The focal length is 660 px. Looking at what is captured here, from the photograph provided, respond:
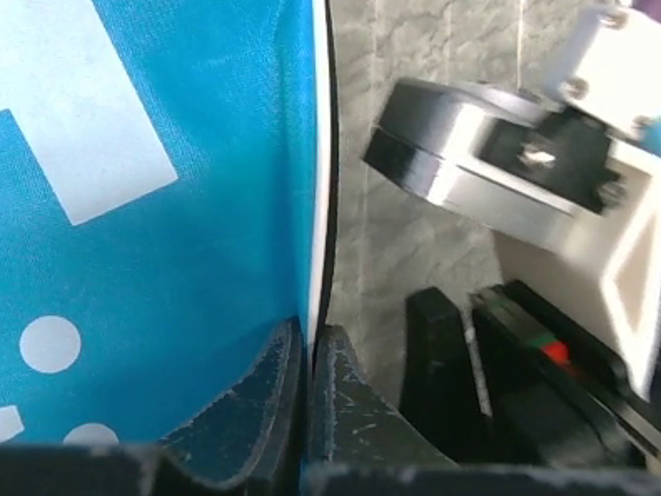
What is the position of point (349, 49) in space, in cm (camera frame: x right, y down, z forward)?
(0.7, -6.9, 22.9)

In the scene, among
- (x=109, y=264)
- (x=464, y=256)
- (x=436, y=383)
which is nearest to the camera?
(x=109, y=264)

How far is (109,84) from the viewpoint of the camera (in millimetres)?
150

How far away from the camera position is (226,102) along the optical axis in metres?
0.15

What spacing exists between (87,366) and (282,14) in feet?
0.30

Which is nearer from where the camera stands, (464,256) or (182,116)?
(182,116)

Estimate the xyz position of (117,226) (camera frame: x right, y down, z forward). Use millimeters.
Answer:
(-48, -5, 150)

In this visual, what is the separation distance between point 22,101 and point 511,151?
4.21 inches

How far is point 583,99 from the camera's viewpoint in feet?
0.39

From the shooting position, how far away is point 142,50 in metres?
0.15

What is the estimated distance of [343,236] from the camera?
227mm

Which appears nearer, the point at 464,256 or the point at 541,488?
the point at 541,488

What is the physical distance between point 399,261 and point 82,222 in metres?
0.12

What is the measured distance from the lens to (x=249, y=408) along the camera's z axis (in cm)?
9.4

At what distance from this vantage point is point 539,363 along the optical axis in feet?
0.47

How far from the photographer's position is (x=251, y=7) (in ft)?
0.48

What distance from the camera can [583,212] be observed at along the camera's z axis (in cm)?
13.0

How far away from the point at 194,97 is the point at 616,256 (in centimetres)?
9.7

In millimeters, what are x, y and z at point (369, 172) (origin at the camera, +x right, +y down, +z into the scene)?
(14, -27, 233)

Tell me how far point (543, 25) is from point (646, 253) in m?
0.18

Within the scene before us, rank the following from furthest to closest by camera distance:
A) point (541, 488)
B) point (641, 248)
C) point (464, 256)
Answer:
point (464, 256) > point (641, 248) > point (541, 488)

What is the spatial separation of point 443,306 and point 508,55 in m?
0.14

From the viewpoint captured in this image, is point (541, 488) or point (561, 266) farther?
point (561, 266)
